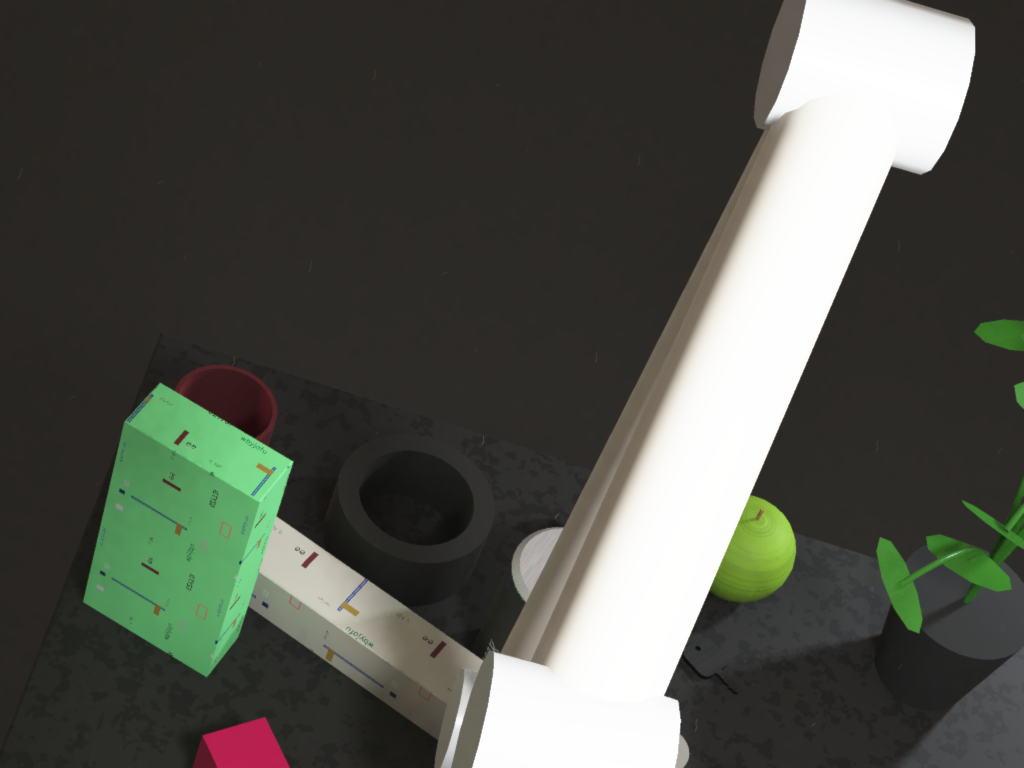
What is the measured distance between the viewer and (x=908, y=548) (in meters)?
2.939

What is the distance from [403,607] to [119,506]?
0.199 meters

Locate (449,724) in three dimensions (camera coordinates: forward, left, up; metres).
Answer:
(1.416, 0.035, -0.190)

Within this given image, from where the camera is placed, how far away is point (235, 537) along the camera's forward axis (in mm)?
1457

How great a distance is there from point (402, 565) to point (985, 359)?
1.714 metres

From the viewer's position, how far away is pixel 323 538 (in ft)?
5.413

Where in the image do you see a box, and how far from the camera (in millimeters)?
[184, 528], 1474 millimeters

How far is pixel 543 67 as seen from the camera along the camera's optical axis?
10.865ft

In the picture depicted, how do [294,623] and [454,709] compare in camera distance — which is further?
[294,623]

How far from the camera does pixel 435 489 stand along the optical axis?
1676mm

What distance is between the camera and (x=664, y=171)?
10.641 ft

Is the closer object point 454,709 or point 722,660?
point 454,709

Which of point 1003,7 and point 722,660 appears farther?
point 1003,7

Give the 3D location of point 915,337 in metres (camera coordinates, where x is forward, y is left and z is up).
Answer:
(3.167, -0.503, 0.058)

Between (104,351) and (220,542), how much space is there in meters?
1.387

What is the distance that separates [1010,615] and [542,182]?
1.603 metres

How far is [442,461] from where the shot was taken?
165.6 cm

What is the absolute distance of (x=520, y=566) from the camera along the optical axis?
153.6 centimetres
